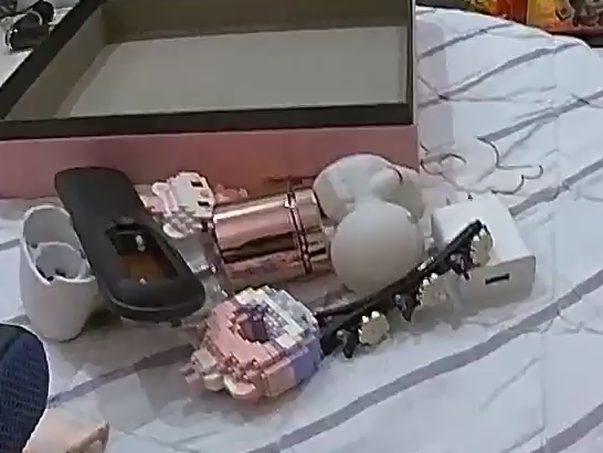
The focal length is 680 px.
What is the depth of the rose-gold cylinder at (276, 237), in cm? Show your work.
True size: about 5.2 cm
Edges: (217, 250), (322, 228)
Size in pixels = sqrt((322 - 217)^2 + (250 - 228)^2) = 107 px
Depth = focal length * true size / size in pixels = 680 * 5.2 / 107 = 33.0 cm
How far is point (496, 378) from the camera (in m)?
0.28
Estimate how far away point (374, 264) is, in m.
0.31
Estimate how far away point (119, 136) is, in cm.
39.0
